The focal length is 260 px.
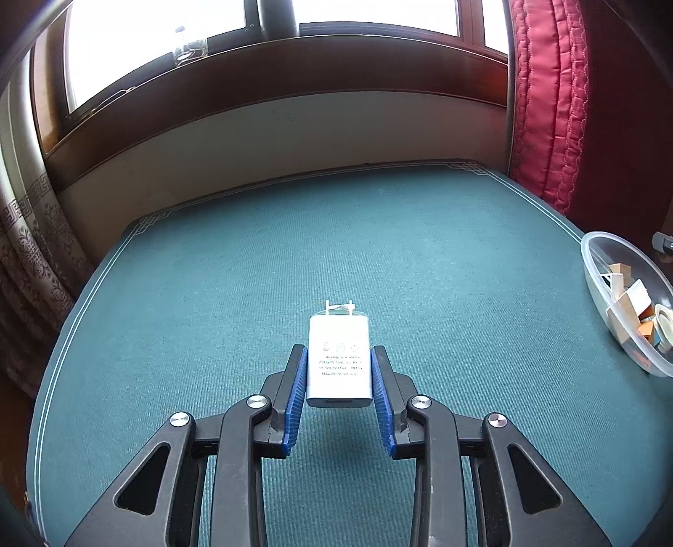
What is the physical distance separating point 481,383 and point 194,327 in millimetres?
226

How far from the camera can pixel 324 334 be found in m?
0.119

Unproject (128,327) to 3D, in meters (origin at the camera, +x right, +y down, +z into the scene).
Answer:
(-0.216, 0.044, 0.201)

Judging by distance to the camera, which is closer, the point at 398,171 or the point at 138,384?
the point at 138,384

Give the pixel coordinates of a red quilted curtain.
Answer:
(547, 105)

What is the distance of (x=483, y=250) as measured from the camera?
0.241 meters

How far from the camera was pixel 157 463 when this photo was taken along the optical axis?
4.8 cm

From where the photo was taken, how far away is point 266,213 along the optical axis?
1.106ft

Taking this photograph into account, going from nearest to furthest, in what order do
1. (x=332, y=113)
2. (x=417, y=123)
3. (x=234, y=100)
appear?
(x=234, y=100), (x=332, y=113), (x=417, y=123)

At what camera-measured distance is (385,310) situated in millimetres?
196

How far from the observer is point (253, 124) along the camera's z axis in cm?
36.9

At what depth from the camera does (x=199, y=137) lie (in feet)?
1.172

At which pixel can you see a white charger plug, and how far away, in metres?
(339, 362), 0.111 metres

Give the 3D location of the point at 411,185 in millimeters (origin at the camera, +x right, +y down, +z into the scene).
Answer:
(115, -154, 371)

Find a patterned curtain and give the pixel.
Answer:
(30, 253)

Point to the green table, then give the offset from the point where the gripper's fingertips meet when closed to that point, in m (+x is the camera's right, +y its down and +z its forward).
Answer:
(253, 274), offset (-0.082, -0.045, 0.113)

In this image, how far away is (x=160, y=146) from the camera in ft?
1.127

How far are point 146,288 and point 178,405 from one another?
173 mm

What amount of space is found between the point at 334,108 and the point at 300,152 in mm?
103

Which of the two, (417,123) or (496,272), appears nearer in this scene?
(496,272)

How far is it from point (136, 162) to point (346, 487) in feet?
1.880
